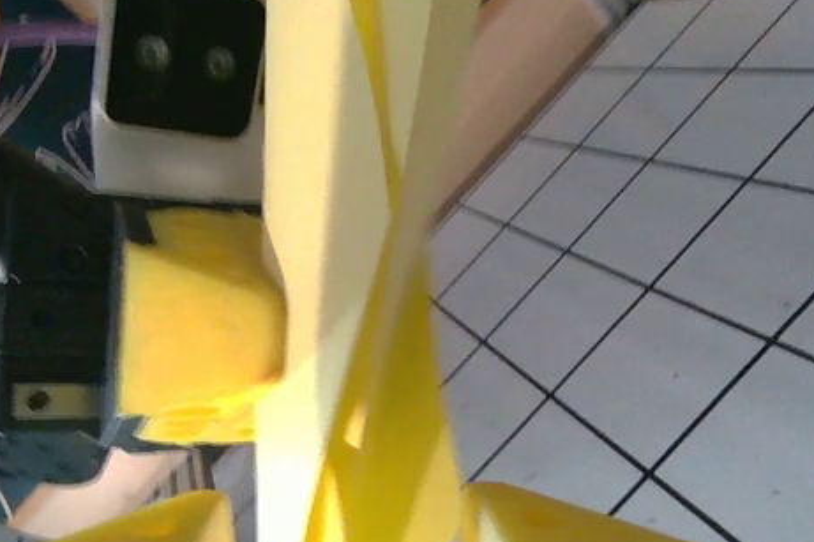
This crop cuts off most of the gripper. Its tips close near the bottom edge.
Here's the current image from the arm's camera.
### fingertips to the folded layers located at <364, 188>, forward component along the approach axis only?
about 2.2 cm

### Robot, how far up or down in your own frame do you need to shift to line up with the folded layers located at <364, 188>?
up 3.9 cm

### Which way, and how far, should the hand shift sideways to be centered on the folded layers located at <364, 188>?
right 0.3 cm

